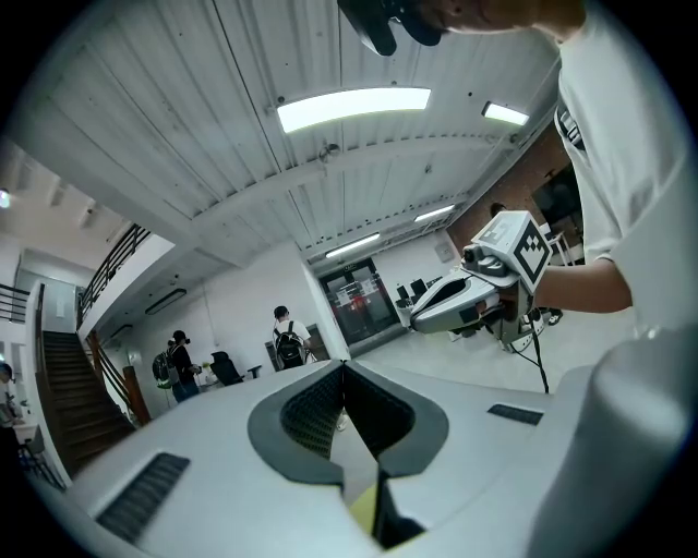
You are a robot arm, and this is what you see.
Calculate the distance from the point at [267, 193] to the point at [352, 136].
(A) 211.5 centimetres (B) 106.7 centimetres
(B)
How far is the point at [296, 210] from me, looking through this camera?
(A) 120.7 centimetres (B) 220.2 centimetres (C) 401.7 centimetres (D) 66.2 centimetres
(B)
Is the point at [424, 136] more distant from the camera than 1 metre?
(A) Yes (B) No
(A)
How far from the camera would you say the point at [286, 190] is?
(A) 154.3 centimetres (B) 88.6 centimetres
(A)
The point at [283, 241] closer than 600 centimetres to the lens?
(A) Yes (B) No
(A)
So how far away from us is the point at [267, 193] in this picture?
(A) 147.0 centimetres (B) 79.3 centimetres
(A)
